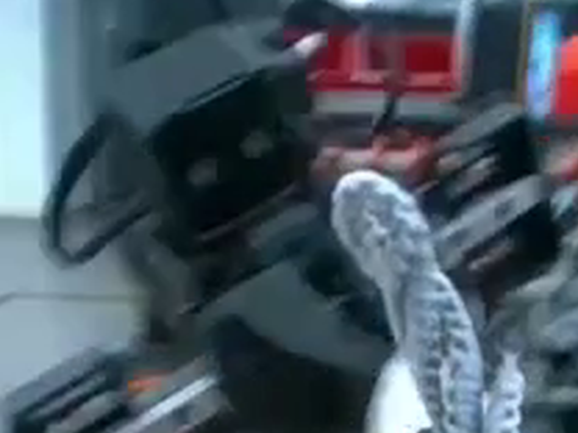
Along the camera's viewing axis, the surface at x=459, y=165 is 28.7 cm out.
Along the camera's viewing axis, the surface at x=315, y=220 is 27.9 cm out.
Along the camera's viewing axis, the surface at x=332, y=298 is 26.0 cm out.
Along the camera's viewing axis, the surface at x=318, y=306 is 23.6 cm out.
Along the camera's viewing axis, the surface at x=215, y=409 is 25.1 cm out.
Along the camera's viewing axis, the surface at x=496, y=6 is 453.5 cm out.
